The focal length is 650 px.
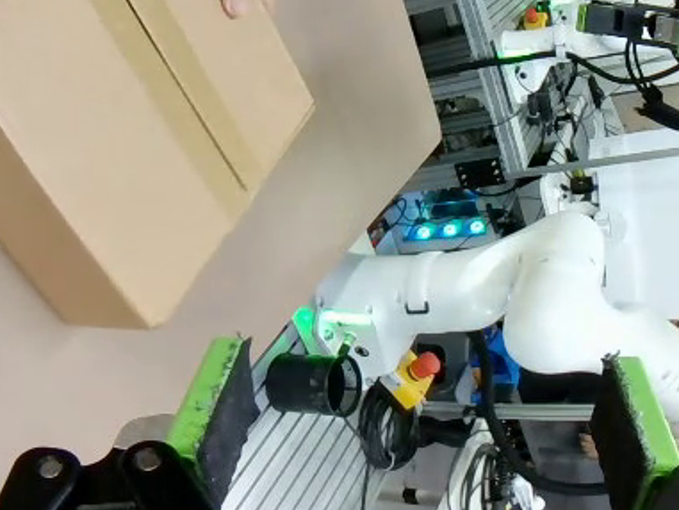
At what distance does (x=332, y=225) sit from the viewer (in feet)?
2.418

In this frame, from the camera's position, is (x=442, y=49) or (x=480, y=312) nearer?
(x=480, y=312)

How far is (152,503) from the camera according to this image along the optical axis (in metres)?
0.093

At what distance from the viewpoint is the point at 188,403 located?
12.2cm

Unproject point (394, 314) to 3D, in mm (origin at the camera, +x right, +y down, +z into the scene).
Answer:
(75, 82, 882)

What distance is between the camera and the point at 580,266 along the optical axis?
772 mm

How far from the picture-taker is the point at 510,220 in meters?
2.322

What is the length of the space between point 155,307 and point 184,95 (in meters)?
0.143

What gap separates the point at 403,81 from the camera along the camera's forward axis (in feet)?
2.964

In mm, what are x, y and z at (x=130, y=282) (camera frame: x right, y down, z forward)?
(-126, 18, 378)

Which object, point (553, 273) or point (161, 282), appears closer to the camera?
point (161, 282)

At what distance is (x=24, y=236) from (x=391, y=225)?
1972 millimetres

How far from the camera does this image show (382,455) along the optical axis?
1.031 metres

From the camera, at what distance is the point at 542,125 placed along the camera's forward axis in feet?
6.403

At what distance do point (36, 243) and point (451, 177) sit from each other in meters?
1.759

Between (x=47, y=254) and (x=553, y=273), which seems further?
(x=553, y=273)

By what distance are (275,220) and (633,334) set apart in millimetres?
426
